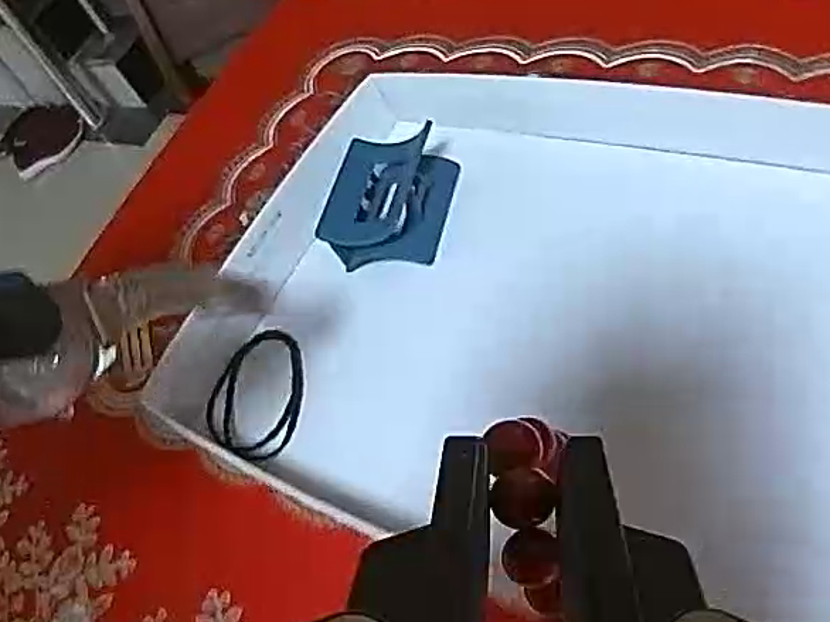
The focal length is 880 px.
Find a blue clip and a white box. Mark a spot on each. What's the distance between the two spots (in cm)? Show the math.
Blue clip: pixel (388, 206), depth ≈ 40.2 cm
White box: pixel (796, 315), depth ≈ 31.1 cm
Gap across the image ≈ 16.8 cm
Depth gap = 40.2 − 31.1 = 9.1 cm
Straight-line distance = √(gap across the image² + depth gap²) = √(16.8² + 9.1²) = 19.1 cm
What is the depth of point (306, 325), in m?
0.397
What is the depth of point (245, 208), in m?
0.476
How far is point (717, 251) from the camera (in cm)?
34.2
